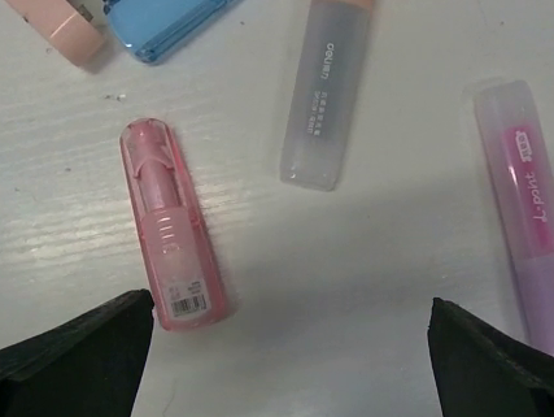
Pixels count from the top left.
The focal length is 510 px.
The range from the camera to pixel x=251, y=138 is 21.5 centimetres.
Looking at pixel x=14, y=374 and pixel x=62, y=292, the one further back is pixel x=62, y=292.
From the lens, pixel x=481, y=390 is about 9.8 centimetres away.
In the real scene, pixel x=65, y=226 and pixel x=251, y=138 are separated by 8.3 centimetres, point to point.
